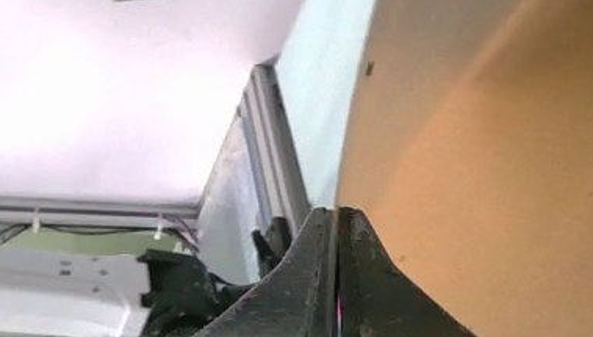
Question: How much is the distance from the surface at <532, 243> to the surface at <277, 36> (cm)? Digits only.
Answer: 49.4

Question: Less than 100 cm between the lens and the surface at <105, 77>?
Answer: Yes.

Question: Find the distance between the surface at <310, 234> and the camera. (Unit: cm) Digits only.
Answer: 12.1

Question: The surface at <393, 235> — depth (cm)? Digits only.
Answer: 48.6

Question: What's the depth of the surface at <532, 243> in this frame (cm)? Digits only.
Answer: 35.3

